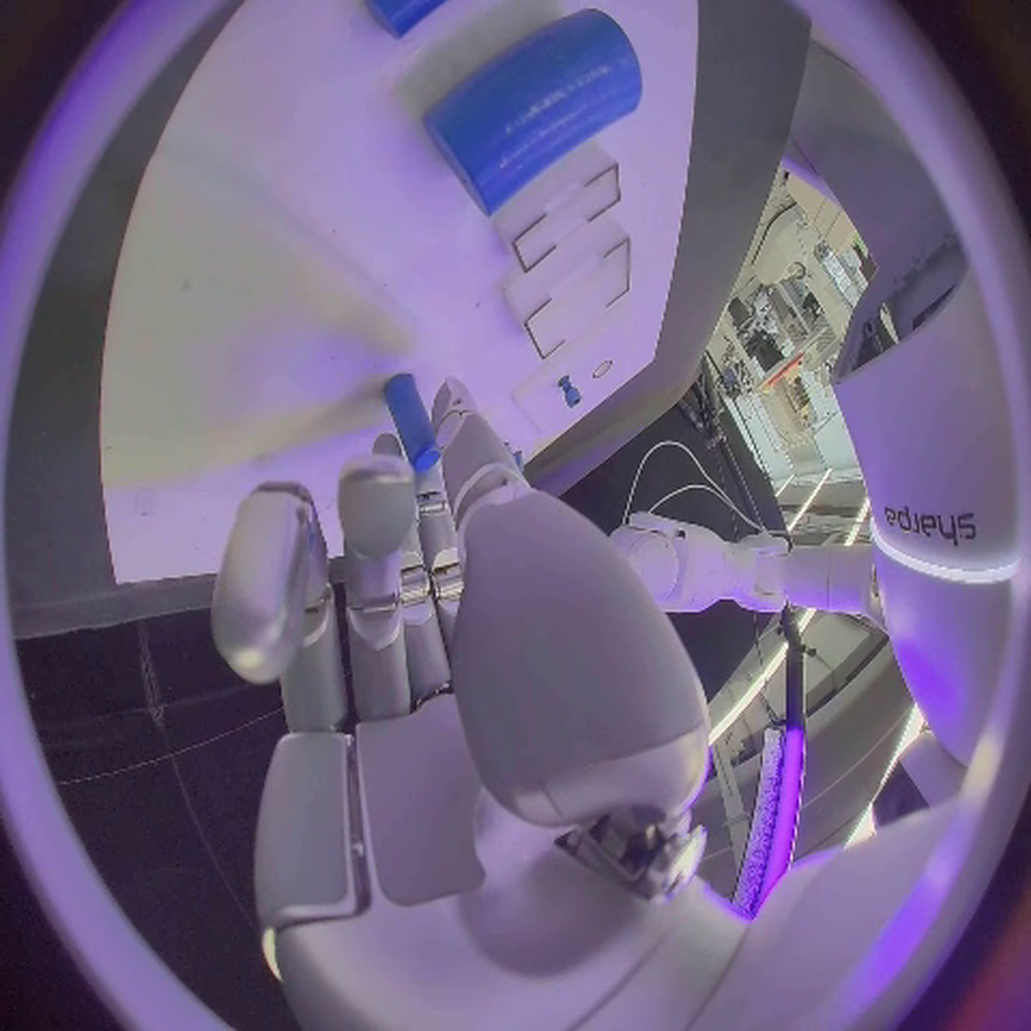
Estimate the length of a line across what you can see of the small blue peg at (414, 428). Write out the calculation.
Real size ≈ 4.2 cm
Edges: (394, 377), (429, 467)
Size in the image = sqrt((429 - 394)^2 + (467 - 377)^2) = 97 px
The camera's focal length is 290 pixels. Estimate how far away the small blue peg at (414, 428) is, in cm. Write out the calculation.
Distance = focal length * real size / size in the image = 290 * 4.2 / 97 = 12.6 cm
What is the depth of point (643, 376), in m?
0.356
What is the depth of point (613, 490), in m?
0.752
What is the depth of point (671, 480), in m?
0.711
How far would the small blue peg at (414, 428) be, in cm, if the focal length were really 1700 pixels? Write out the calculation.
Distance = focal length * real size / size in the image = 1700 * 4.2 / 97 = 73.6 cm
